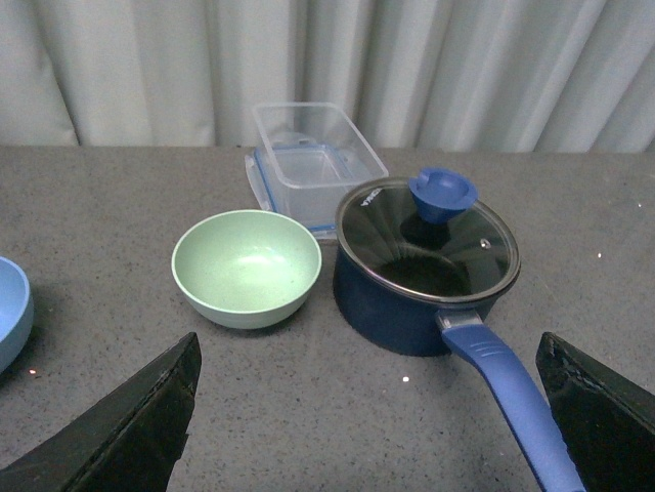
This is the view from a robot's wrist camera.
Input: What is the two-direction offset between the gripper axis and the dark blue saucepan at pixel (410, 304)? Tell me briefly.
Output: You'd move 58 millimeters to the right and 132 millimeters down.
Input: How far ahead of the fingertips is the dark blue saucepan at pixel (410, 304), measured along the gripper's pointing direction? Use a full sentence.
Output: The forward distance from the fingertips along the gripper's axis to the dark blue saucepan at pixel (410, 304) is 186 millimeters.
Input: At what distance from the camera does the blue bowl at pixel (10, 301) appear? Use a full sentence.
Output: The image puts the blue bowl at pixel (10, 301) at a depth of 347 millimeters.
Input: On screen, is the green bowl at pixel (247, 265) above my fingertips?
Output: Yes.
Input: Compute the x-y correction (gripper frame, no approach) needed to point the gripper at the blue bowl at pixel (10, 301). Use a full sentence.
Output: It's 282 millimeters to the left and 142 millimeters down in the gripper's frame.
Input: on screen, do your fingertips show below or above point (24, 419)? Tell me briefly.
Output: In the image, the fingertips are above point (24, 419).
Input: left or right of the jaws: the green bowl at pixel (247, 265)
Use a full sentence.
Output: Relative to the gripper, the green bowl at pixel (247, 265) is on the left.
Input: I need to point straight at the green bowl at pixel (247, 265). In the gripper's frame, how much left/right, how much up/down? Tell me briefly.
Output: It's 93 millimeters to the left and 156 millimeters down.
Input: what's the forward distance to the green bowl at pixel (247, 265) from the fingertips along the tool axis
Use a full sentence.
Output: Moving straight along its axis, the tool tip reaches the level of the green bowl at pixel (247, 265) after 283 millimeters.
